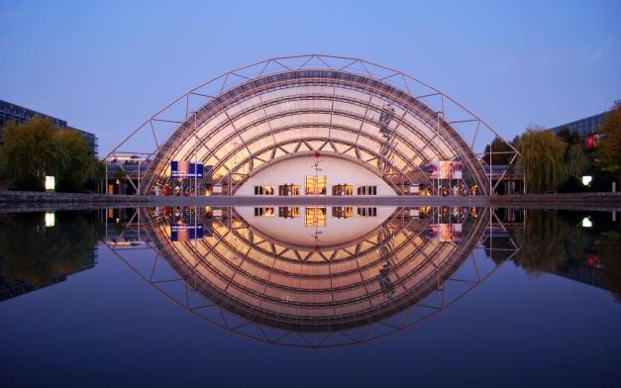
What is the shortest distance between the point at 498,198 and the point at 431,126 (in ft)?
53.2

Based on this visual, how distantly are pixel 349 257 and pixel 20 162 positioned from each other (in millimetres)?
53221

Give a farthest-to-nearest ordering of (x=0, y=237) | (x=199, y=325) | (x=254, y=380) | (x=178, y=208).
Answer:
1. (x=178, y=208)
2. (x=0, y=237)
3. (x=199, y=325)
4. (x=254, y=380)

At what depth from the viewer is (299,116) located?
7902cm

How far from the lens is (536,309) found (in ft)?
19.6

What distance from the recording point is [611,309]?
5938mm

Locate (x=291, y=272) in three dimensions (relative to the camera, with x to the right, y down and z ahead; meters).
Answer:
(-0.32, 1.33, 9.45)

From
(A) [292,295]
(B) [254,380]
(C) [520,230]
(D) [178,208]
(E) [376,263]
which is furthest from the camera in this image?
(D) [178,208]

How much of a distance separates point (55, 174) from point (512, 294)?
57938mm

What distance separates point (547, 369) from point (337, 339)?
5.84 feet

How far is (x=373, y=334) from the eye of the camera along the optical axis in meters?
5.15

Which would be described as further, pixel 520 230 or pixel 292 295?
pixel 520 230

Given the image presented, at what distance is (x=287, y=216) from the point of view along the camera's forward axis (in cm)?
3372

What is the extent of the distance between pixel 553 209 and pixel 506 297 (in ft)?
117

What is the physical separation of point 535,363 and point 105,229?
58.3 ft

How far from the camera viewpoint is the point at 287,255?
12.1 meters

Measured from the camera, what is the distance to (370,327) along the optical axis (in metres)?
5.43

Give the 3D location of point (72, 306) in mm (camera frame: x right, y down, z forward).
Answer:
(-2598, 1228, 6093)

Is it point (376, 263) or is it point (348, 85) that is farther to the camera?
point (348, 85)

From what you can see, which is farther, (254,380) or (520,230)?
(520,230)

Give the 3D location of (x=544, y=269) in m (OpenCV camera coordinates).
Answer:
(3.84, 1.25, 9.17)

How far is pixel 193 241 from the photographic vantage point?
50.5 ft

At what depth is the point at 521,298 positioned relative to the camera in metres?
6.61
